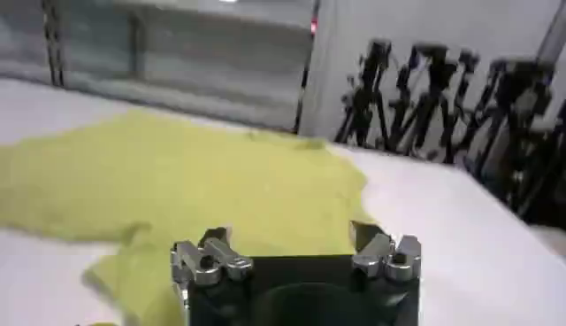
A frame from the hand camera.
estimated 3D distance, the surface at 192,98 to the shirt located at 195,186 = 36 inches
line length the surface at 435,134 to the surface at 227,115 = 36 inches
nearer the camera, the surface at 455,30 or the shirt located at 195,186 = The shirt located at 195,186
closer to camera (the surface at 526,189 vs the surface at 281,221) = The surface at 281,221
measured depth of the surface at 192,98 = 48 inches
closest between the surface at 393,66 and the surface at 227,115 = The surface at 227,115
